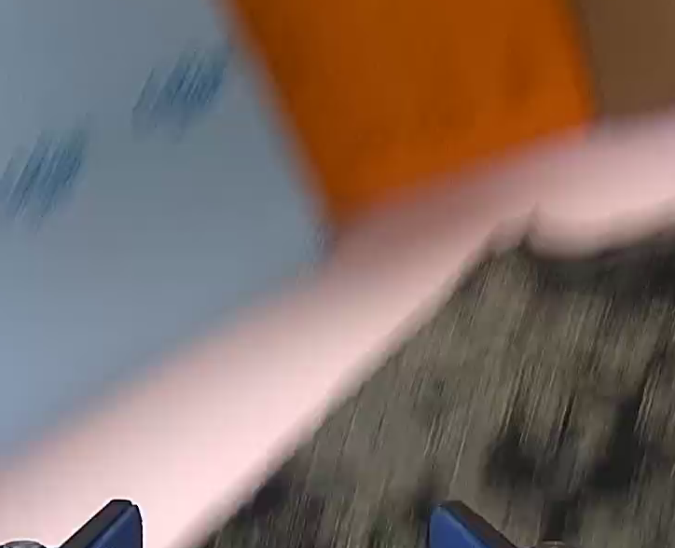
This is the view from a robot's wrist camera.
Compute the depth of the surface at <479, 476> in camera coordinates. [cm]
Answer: about 28.4 centimetres
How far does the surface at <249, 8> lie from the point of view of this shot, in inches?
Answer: about 16.1 inches
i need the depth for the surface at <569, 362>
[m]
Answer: about 0.317 metres
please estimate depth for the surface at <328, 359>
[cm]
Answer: about 37.8 centimetres
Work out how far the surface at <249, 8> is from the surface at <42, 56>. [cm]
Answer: about 14.6 centimetres
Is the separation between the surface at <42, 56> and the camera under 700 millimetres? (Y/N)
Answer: Y
